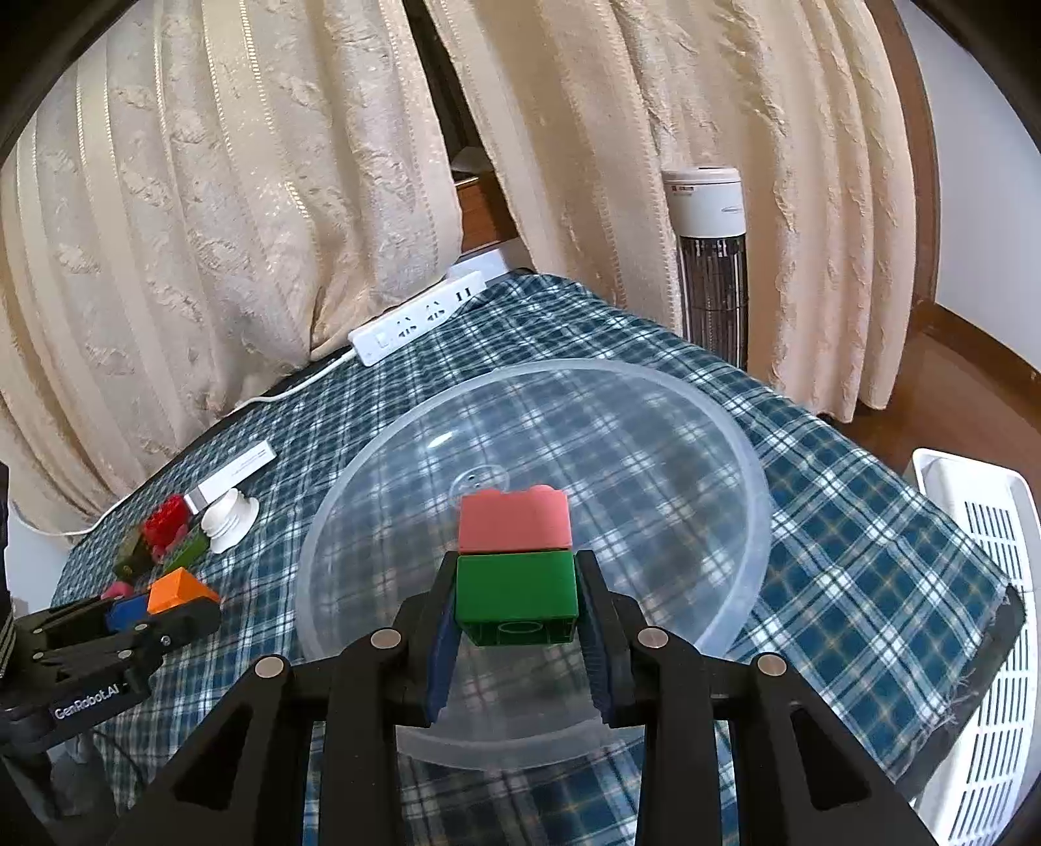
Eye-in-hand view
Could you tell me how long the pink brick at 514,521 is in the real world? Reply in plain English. In the real world, the longest dimension of the pink brick at 514,521 is about 32 millimetres.
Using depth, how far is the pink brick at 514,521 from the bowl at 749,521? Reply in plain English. The vector from the pink brick at 514,521 to the bowl has a length of 86 millimetres.
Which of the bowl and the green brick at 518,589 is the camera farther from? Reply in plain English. Comparing how far the bowl and the green brick at 518,589 are from the camera, the farther is the bowl.
